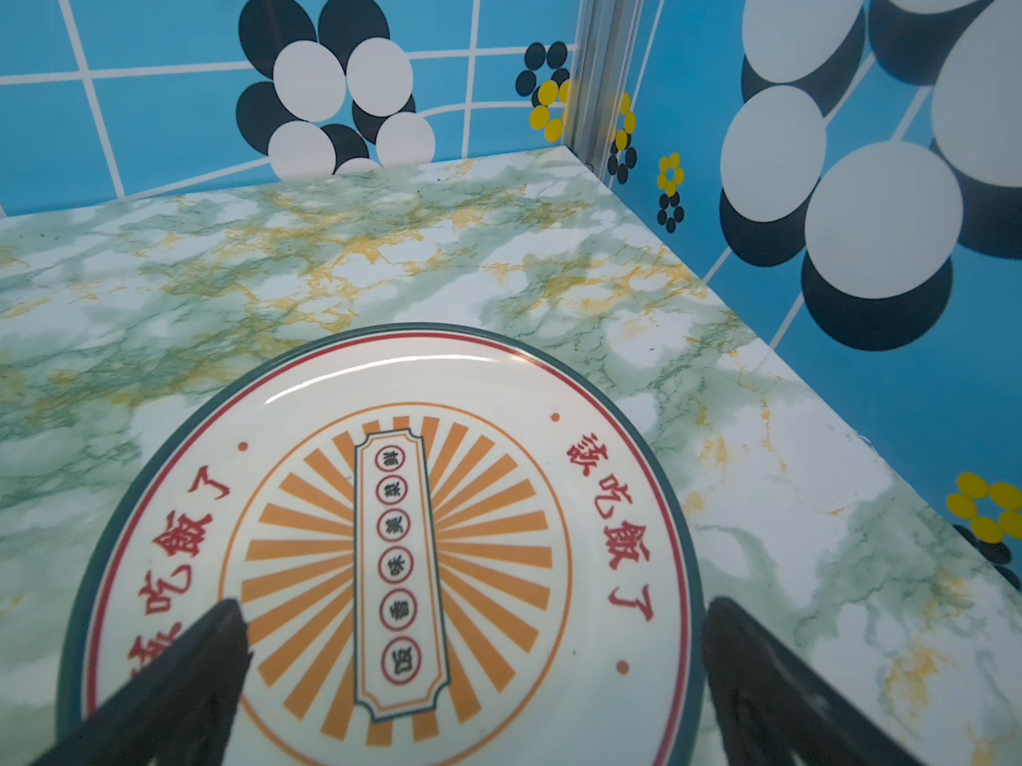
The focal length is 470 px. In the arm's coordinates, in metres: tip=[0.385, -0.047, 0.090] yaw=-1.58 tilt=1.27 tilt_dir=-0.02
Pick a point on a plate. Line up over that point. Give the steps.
Plate: pixel (396, 374)
Where the gripper would land: (463, 691)
Error right in the picture ≈ -0.030 m
Error up in the picture ≈ 0.107 m
Picture right, in the arm's axes = (cos(yaw), sin(yaw)) = (cos(-1.58), sin(-1.58)) = (-0.009, -1.000)
Picture up, in the arm's axes = (-sin(yaw), cos(yaw)) = (1.000, -0.009)
Move = error right × picture right + error up × picture up = -0.030 × (-0.009, -1.000) + 0.107 × (1.000, -0.009) = (0.107, 0.029) m
Goal = tip + move = (0.385, -0.047) + (0.107, 0.029) = (0.492, -0.018) m
Distance to move = √(0.107² + 0.029²) = 0.111 m
Lined up before moving (within 0.02 m)? 0.111 ≥ 0.02, so no
